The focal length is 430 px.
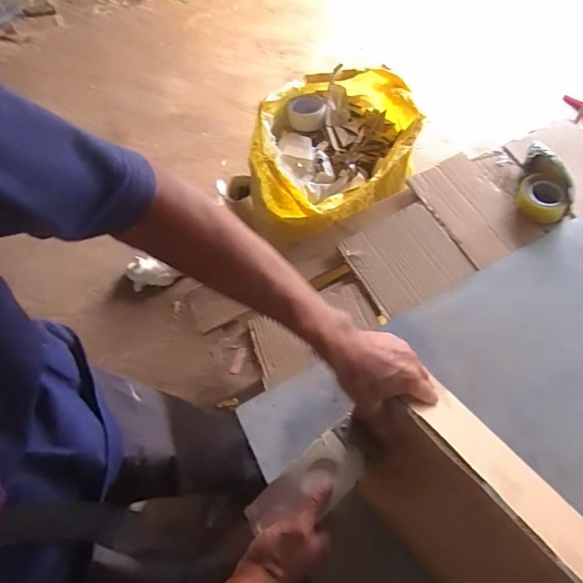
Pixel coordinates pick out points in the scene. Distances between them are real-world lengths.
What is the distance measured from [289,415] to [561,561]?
380mm

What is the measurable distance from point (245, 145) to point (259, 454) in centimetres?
174.9

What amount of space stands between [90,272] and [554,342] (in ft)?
5.22

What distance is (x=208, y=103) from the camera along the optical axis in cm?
224.1

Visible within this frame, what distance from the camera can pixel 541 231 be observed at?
29.73 inches

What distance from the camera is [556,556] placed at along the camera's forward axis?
39.5cm

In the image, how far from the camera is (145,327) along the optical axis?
1629 mm

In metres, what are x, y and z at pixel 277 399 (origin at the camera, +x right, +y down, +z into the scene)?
(-0.012, 0.161, 0.678)

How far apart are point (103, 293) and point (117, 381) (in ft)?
3.81

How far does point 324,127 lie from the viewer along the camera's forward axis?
38.10 inches

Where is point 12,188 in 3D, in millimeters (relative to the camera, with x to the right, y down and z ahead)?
(-161, -64, 284)

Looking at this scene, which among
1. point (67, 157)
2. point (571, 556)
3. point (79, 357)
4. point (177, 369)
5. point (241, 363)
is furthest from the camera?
point (177, 369)

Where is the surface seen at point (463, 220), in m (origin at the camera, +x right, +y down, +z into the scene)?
(0.341, -0.141, 0.785)

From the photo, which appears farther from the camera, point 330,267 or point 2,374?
point 330,267

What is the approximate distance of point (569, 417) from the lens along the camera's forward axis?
23.70 inches

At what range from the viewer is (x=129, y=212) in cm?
36.4

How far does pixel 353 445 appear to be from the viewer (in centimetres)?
53.9

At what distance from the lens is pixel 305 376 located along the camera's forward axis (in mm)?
700

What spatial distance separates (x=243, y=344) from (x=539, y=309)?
19.57 inches

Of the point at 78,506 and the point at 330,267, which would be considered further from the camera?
the point at 330,267

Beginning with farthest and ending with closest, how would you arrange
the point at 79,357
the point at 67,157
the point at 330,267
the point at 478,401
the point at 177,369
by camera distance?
the point at 177,369, the point at 330,267, the point at 478,401, the point at 79,357, the point at 67,157

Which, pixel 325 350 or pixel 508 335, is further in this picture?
pixel 508 335

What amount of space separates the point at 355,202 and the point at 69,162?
0.59 meters
